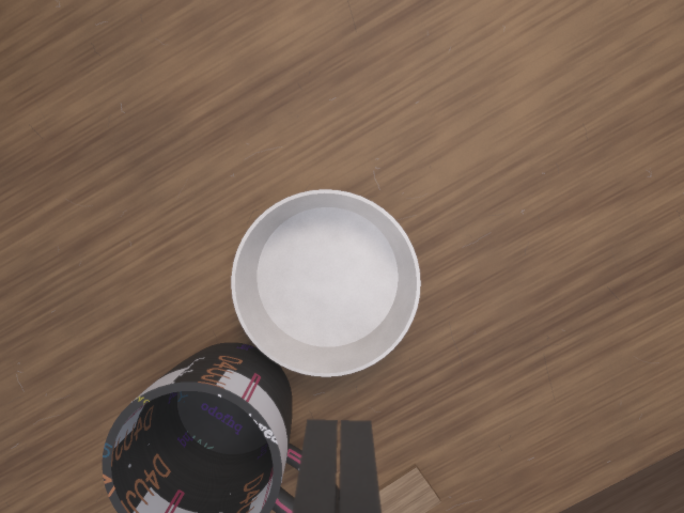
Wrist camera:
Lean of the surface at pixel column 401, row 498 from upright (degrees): 90
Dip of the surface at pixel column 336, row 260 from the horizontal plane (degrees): 0
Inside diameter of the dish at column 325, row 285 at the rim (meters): 0.10
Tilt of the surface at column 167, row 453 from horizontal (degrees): 87
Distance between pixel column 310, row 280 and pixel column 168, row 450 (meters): 0.12
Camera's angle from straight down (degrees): 5
